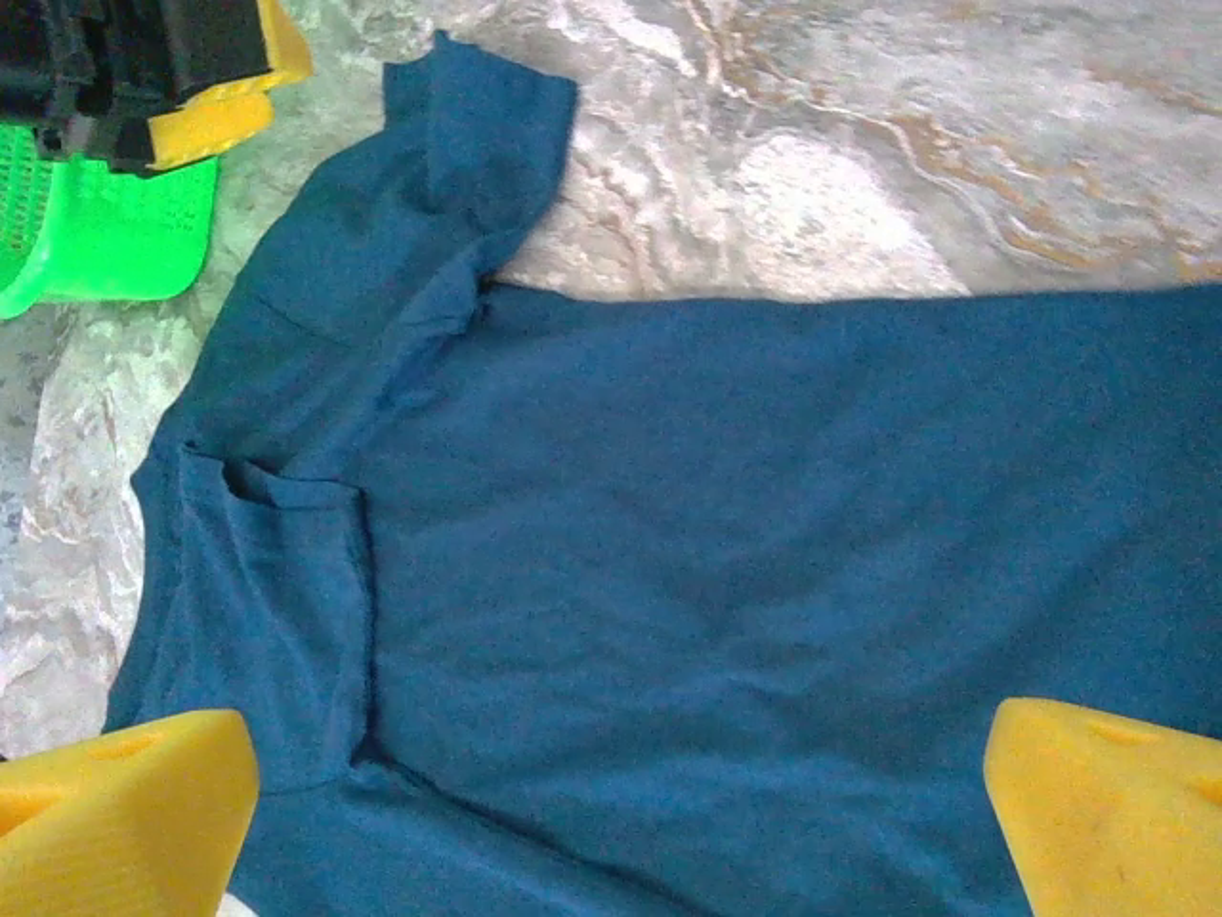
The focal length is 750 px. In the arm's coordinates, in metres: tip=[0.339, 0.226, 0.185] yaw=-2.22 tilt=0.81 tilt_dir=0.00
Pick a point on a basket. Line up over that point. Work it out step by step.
Basket: at (98, 239)
Going straight down, the gripper lands at: (902, 646)
Gap right in the picture ≈ -0.376 m
Gap up in the picture ≈ 0.209 m
Picture right, in the arm's axes = (cos(yaw), sin(yaw)) = (cos(-2.22), sin(-2.22)) = (-0.605, -0.797)
Picture up, in the arm's axes = (-sin(yaw), cos(yaw)) = (0.797, -0.605)
Move = gap right * picture right + gap up * picture up = -0.376 * (-0.605, -0.797) + 0.209 * (0.797, -0.605) = (0.394, 0.173) m
New position = tip + move = (0.339, 0.226) + (0.394, 0.173) = (0.733, 0.399) m
Length of the move = sqrt(0.394^2 + 0.173^2) = 0.430 m
Lined up to begin with (within 0.02 m)? 0.430 >= 0.02, so no
